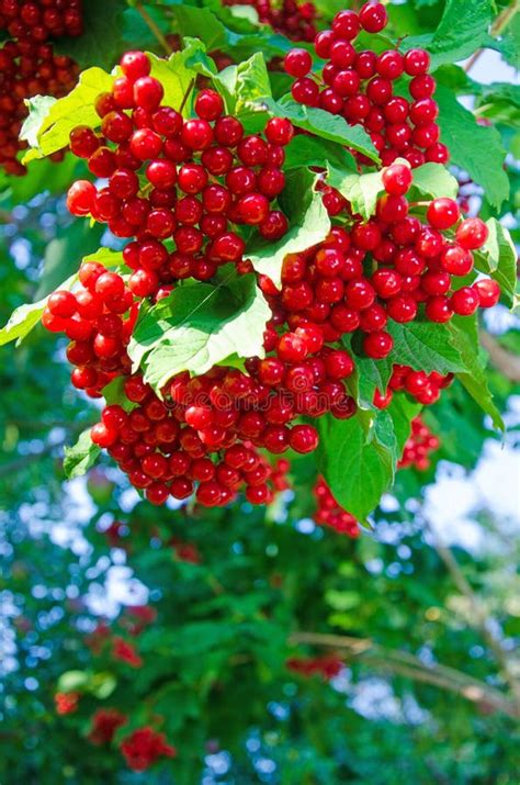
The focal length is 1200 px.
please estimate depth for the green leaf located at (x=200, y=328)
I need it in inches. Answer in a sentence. In camera coordinates, the green leaf located at (x=200, y=328) has a depth of 14.8 inches.
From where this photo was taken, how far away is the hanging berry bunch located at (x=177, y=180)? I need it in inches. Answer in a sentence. The range from the camera to the hanging berry bunch located at (x=177, y=180) is 15.6 inches.
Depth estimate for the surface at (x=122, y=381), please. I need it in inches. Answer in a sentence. The estimated depth of the surface at (x=122, y=381) from the camera is 16.7 inches.
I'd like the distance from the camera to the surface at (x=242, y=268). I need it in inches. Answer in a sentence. Relative to the camera, the surface at (x=242, y=268) sits at a depth of 15.7 inches.
